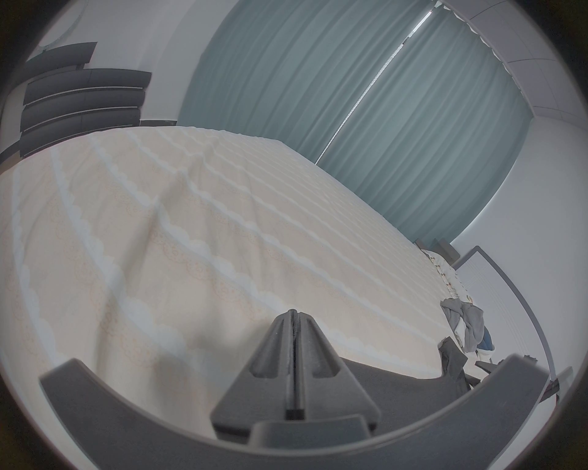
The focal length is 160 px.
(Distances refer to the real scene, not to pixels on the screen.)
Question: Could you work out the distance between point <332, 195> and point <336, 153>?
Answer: 0.807 metres

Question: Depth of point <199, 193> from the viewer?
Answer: 0.199 metres

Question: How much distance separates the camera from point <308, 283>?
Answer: 0.191 metres

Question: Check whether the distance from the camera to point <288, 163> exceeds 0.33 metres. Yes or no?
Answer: Yes

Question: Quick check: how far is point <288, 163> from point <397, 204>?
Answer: 1.165 metres

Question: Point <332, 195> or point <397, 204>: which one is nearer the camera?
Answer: Point <332, 195>

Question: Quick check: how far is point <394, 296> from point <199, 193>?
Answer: 0.406 metres

